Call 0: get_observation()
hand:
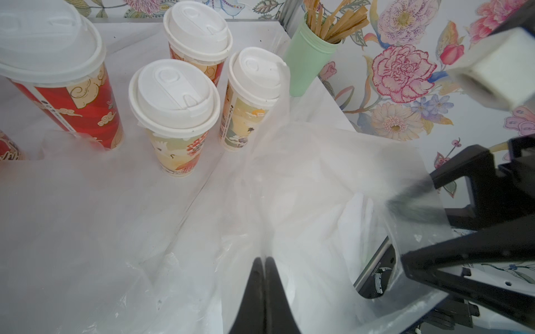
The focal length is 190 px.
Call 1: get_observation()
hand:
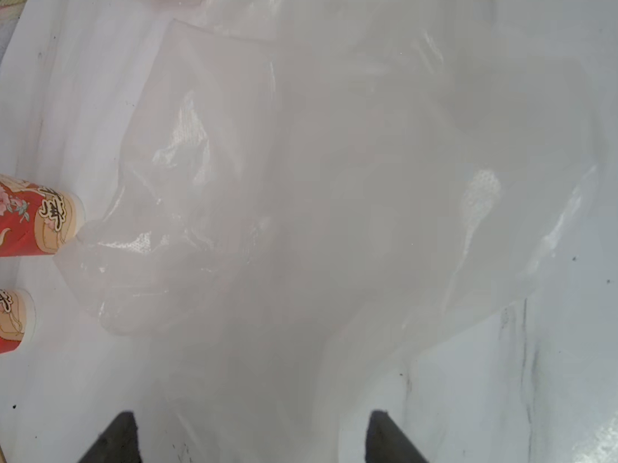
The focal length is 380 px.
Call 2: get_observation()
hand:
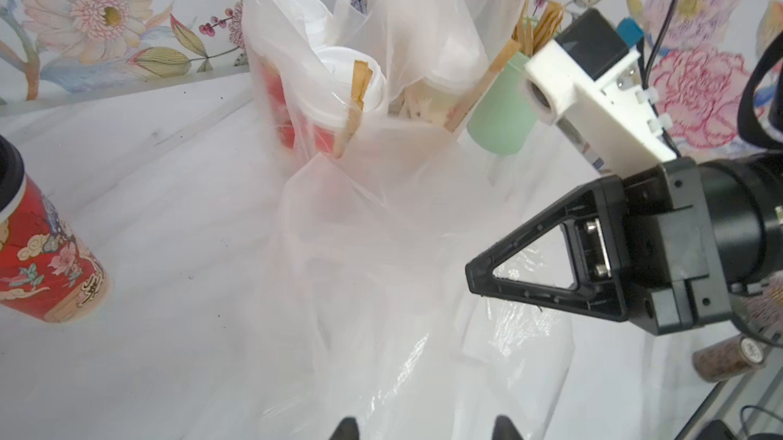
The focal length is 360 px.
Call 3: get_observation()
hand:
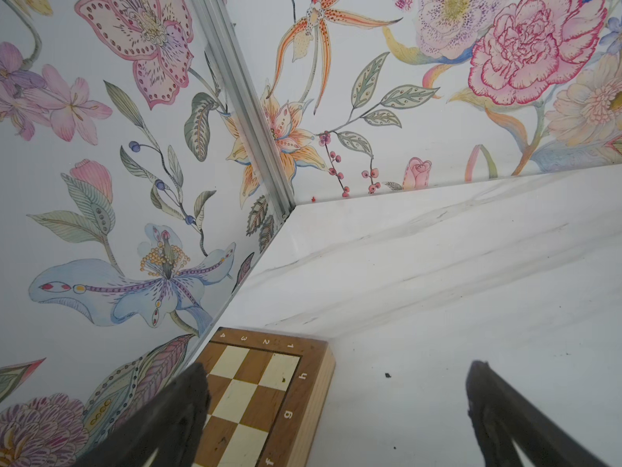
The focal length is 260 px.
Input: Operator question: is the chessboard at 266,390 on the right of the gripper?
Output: No
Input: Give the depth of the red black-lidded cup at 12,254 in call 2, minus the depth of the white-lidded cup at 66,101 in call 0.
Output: 5 centimetres
